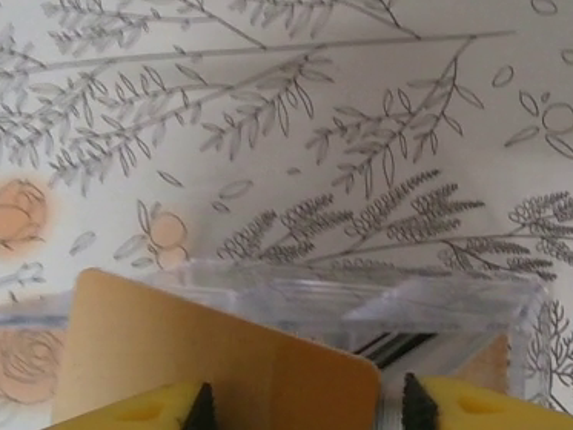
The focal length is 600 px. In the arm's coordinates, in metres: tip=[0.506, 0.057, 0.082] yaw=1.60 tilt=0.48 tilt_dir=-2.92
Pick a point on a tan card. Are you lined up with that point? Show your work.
Tan card: at (221, 363)
Going straight down, the gripper lands at: (310, 406)
Gap right in the image ≈ -0.014 m
Gap up in the image ≈ 0.007 m
Image right, in the arm's axes = (cos(yaw), sin(yaw)) = (cos(1.60), sin(1.60)) = (-0.029, 1.000)
Image up, in the arm's axes = (-sin(yaw), cos(yaw)) = (-1.000, -0.029)
Move = gap right * image right + gap up * image up = -0.014 * (-0.029, 1.000) + 0.007 * (-1.000, -0.029) = (-0.007, -0.014) m
Target = tip + move = (0.506, 0.057) + (-0.007, -0.014) = (0.499, 0.043) m
Length of the move = sqrt((-0.007)^2 + (-0.014)^2) = 0.016 m
Lined up (within 0.02 m)? 0.016 < 0.02, so yes
